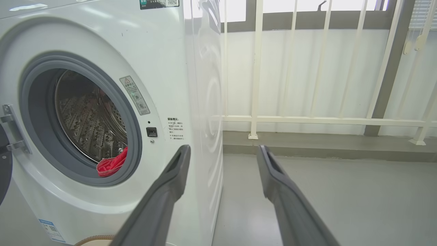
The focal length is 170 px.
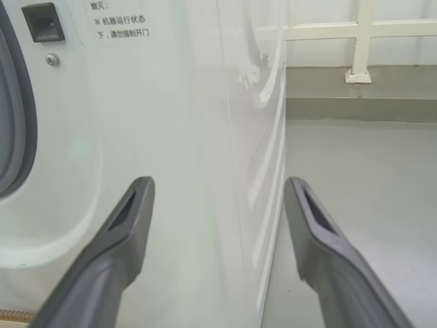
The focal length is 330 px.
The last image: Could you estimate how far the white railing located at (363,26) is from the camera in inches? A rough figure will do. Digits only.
33

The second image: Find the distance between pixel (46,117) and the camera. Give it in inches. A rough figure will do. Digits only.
9

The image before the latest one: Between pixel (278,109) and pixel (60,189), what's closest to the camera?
pixel (60,189)

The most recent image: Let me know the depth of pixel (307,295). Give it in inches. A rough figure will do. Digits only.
21

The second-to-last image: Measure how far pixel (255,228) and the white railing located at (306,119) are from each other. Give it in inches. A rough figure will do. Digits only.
30

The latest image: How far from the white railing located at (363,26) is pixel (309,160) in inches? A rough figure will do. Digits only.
15

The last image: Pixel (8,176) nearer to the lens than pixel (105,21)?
No.

